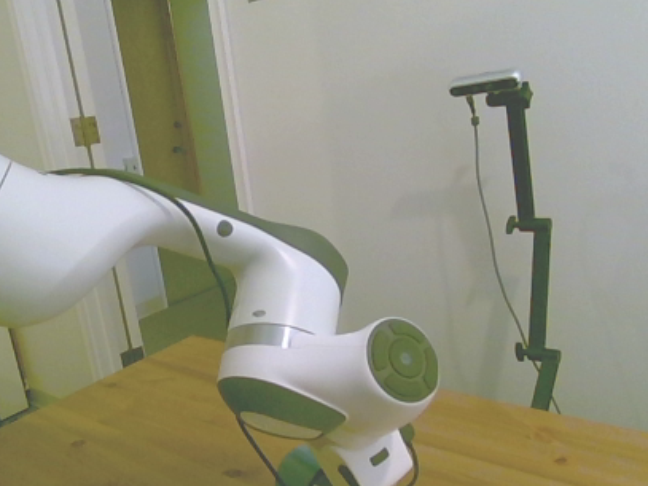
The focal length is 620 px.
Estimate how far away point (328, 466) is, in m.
0.667
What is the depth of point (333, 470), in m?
0.661
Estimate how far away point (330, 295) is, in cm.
54.4
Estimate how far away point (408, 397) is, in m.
0.478
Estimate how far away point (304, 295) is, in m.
0.527
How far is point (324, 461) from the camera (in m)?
0.672
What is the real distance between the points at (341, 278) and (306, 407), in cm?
12.8
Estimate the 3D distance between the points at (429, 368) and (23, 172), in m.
0.330
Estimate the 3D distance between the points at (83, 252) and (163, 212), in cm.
8.5
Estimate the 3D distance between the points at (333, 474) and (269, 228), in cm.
28.7
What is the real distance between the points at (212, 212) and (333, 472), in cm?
32.1
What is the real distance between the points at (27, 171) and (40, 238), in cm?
5.2
